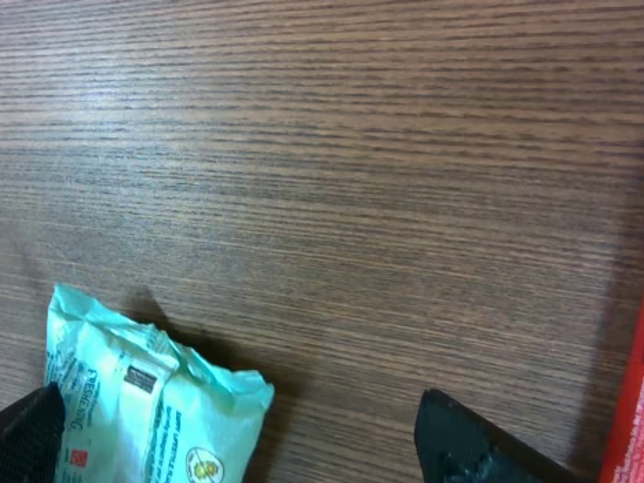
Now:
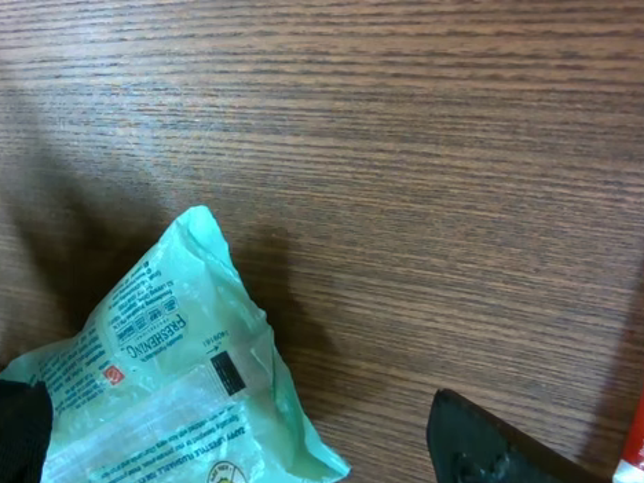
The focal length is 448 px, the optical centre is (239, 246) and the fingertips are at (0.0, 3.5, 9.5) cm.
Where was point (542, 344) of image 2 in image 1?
[515, 396]
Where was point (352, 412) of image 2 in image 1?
[342, 459]
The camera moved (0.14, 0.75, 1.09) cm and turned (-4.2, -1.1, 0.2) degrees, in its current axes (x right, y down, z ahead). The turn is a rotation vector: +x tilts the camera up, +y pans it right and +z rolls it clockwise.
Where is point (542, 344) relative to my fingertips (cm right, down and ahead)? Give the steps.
Match in image 1: (515, 396)
Lens distortion: small
Corrected for the turn = (515, 396) rotated by (4.2, 1.1, -0.2) degrees = (521, 361)
Parallax in x = 521 - 542 = -21 px
Pixels from centre = 521 - 239 = 282 px
Depth = (focal length * move right - pixels from centre * move ahead) / parallax = (448 * 0.14 - 282 * 1.09) / (-21) = (62.72 - 307.38) / (-21) = -244.66 / (-21) = 11.7 cm
Right of the camera: about 8.1 cm
Down from the camera: about 2.6 cm
Offset = (right, down, depth) - fingertips = (8.1, 2.6, 11.7) - (0.0, 3.5, 9.5) = (8.1, -0.9, 2.2) cm
If I closed now, would that point be between the fingertips? no
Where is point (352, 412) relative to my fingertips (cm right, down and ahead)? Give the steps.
Match in image 1: (342, 459)
Lens distortion: small
Corrected for the turn = (342, 459) rotated by (4.2, 1.1, -0.2) degrees = (348, 421)
Parallax in y = 421 - 412 = 9 px, too small to triangulate
Depth: about 13.7 cm
Right of the camera = (x - centre x) * depth / focal length = (352 - 239) * 13.7 / 448 = 3.5 cm
Down from the camera = (y - centre y) * depth / focal length = (412 - 246) * 13.7 / 448 = 5.1 cm
Offset = (right, down, depth) - fingertips = (3.5, 5.1, 13.7) - (0.0, 3.5, 9.5) = (3.5, 1.6, 4.2) cm
If I closed now, would that point be between the fingertips? no
